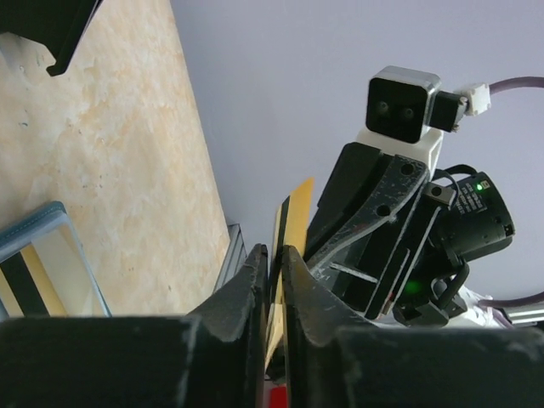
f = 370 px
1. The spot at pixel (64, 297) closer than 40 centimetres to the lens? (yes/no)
Yes.
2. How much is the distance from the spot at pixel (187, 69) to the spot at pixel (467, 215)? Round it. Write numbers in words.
Forty-six centimetres.
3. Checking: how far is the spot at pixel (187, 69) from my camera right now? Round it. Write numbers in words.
Fifty-seven centimetres.
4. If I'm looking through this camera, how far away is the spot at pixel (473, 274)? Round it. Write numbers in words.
Seventy-six centimetres.
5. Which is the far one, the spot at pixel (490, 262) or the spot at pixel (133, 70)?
The spot at pixel (490, 262).
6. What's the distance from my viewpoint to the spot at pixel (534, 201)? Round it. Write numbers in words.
Sixty-nine centimetres.
